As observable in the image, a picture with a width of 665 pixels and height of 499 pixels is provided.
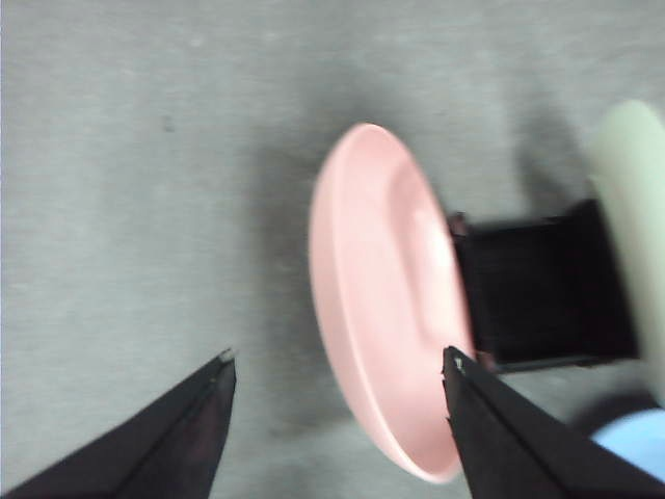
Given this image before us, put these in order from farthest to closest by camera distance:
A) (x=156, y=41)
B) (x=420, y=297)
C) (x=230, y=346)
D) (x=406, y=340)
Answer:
(x=156, y=41), (x=230, y=346), (x=420, y=297), (x=406, y=340)

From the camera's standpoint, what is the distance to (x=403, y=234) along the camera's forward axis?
341 millimetres

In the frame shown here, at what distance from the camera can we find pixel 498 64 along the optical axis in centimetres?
43.4

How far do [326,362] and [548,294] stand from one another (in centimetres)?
18.0

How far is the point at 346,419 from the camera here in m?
0.350

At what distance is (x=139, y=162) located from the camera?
0.395 metres

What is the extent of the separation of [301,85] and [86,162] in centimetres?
19.3

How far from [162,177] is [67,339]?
0.476ft

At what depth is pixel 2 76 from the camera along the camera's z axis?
41.1 centimetres

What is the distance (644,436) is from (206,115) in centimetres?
42.1

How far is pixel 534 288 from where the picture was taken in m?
0.371

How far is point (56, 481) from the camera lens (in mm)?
71

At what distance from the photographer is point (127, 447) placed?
7.9cm

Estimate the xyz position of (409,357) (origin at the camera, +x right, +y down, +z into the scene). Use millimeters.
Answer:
(46, 70, 309)

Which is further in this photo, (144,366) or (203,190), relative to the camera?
(203,190)

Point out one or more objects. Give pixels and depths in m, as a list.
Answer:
- pink plate (378,303): 0.303 m

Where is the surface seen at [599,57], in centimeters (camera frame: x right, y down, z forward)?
(24.0, -17.9, 44.0)

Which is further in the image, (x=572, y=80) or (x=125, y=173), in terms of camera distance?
(x=572, y=80)
